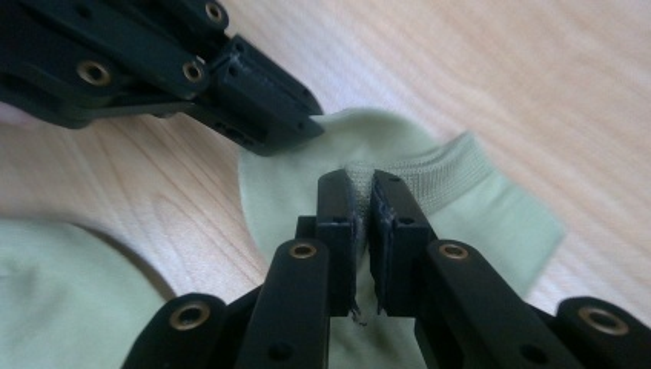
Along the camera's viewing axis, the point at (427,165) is 4.4 inches out.
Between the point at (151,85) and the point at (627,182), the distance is 6.8 inches.
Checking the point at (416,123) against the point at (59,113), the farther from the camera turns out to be the point at (416,123).
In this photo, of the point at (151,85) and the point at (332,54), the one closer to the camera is the point at (151,85).
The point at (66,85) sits 2.5 inches from the camera.
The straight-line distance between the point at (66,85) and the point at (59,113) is 0.4 inches.
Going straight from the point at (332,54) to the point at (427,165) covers 2.8 inches.
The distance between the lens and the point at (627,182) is 5.2 inches.
